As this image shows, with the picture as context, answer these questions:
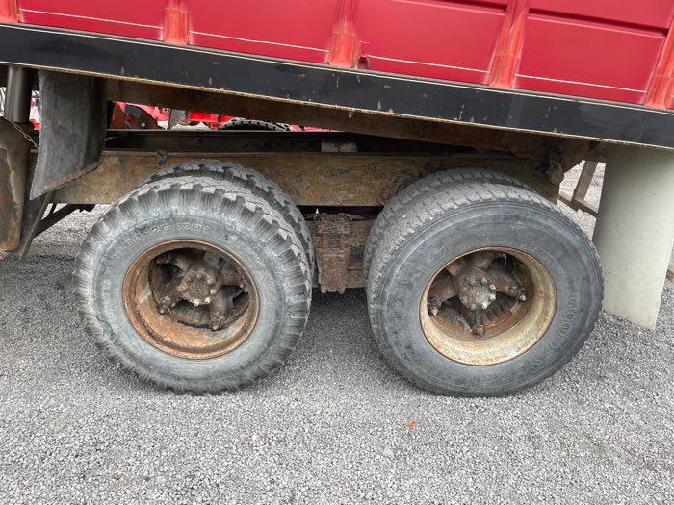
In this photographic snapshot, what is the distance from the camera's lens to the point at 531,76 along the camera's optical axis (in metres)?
2.01

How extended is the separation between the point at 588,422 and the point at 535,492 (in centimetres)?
64

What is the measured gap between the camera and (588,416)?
2.64 meters

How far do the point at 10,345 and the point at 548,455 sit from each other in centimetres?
318

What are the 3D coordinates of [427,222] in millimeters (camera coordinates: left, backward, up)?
(-456, -2387, 150)

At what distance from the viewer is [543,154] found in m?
2.76

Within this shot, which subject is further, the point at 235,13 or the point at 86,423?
the point at 86,423

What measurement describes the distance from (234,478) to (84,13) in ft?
6.80

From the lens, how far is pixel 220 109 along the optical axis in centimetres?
253

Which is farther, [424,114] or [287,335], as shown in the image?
[287,335]

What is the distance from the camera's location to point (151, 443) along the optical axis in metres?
2.29

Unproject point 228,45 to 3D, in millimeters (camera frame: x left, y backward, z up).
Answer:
(448, -1971, 857)

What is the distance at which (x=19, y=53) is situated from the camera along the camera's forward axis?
6.43ft

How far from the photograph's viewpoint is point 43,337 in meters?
3.06

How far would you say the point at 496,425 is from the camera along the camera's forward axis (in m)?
2.53

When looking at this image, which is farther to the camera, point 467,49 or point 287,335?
point 287,335

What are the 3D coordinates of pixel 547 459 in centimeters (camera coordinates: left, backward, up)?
(-104, -234, -102)

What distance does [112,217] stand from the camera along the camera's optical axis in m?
2.36

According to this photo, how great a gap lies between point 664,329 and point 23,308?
15.4ft

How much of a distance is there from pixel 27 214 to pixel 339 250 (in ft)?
6.20

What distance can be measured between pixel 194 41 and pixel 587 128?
1.72 meters
